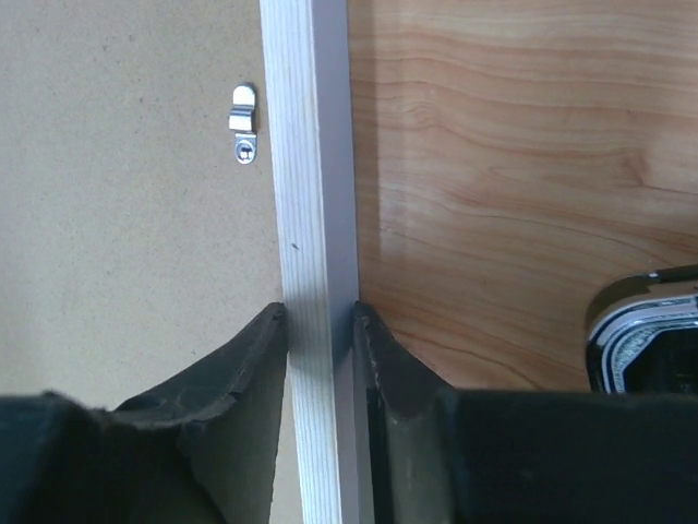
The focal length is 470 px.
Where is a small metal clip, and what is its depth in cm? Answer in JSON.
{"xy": [244, 93], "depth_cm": 13.9}
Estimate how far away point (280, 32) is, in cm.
12.4
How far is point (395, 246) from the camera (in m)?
0.141
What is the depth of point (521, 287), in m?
0.128
